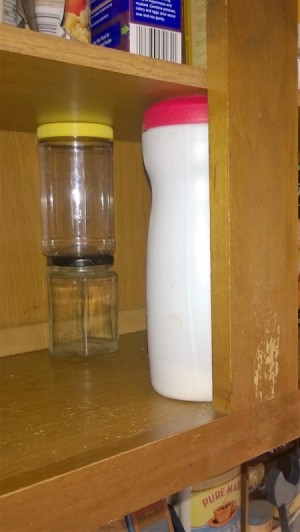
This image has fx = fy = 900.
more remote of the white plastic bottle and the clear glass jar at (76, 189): the clear glass jar
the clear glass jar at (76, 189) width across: 76mm
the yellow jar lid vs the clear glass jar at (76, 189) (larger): the clear glass jar
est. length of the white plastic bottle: 250mm
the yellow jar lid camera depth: 832mm
